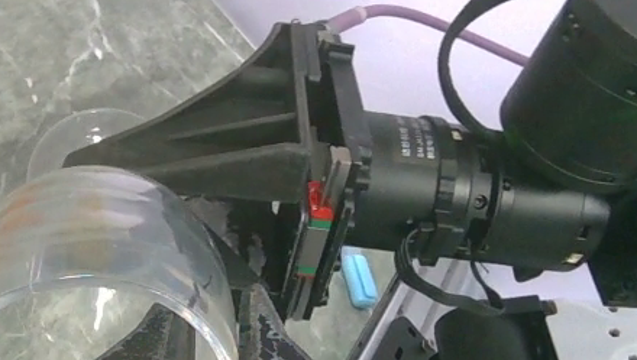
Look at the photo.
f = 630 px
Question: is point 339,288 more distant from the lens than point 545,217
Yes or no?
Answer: yes

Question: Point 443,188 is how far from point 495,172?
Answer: about 2.3 cm

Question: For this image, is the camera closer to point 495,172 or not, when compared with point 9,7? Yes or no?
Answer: yes

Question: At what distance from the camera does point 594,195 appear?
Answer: about 25.5 cm

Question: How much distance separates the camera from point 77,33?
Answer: about 48.8 cm

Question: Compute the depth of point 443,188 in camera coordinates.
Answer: about 24.1 cm

